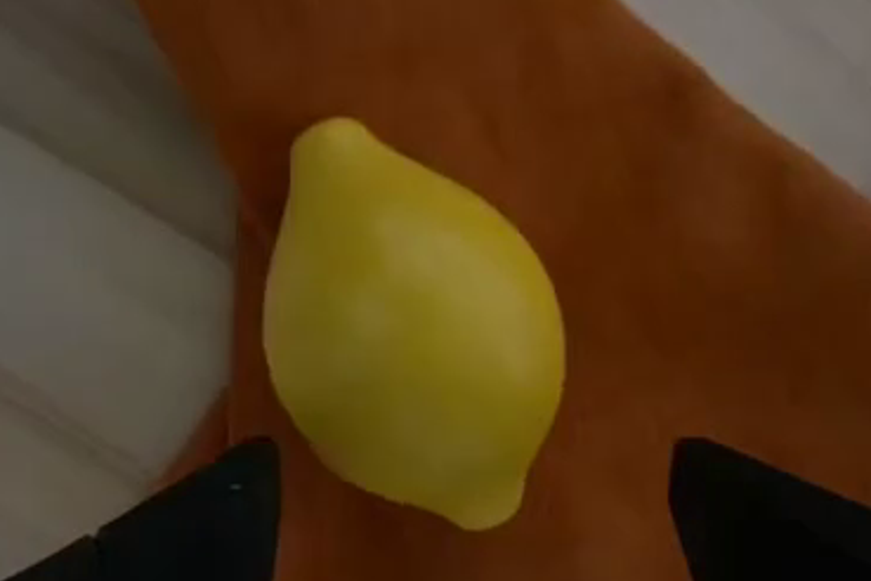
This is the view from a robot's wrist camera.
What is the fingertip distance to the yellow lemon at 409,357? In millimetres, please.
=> ~22 millimetres.
